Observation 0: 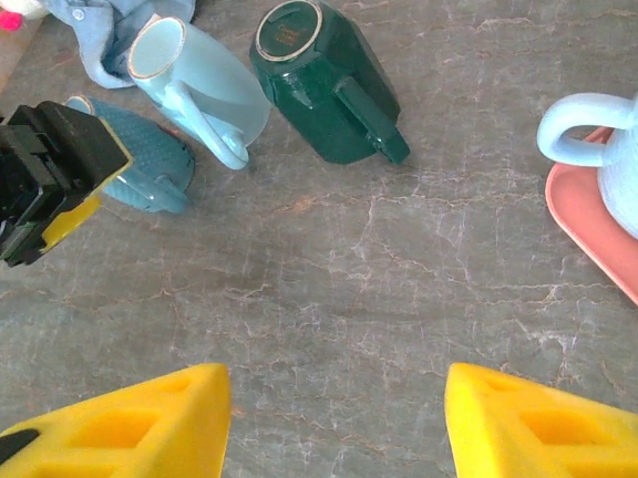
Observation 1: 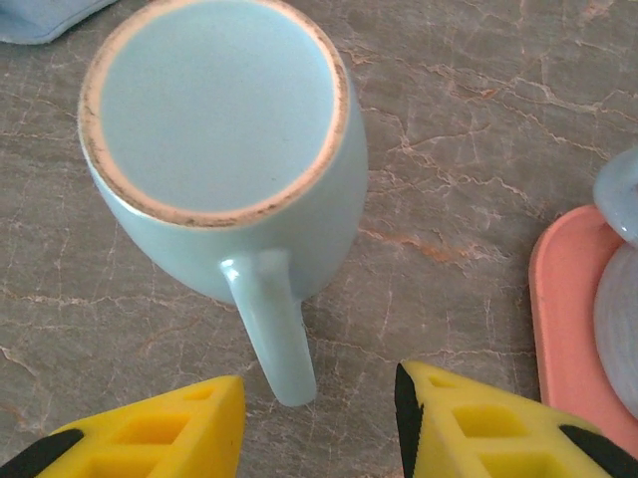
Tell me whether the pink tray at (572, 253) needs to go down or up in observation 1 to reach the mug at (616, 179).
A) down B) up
B) up
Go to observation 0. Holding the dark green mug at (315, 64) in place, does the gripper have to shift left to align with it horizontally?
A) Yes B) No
A) Yes
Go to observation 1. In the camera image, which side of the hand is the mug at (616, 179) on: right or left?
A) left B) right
B) right
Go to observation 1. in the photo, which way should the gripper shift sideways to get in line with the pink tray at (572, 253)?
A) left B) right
B) right
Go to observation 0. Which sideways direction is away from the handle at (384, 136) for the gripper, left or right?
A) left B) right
A) left
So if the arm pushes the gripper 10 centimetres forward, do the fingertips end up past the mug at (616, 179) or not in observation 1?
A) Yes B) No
A) Yes
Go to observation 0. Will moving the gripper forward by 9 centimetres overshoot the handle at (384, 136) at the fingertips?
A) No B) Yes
A) No
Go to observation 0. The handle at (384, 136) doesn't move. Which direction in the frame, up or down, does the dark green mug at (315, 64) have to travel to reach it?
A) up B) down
B) down
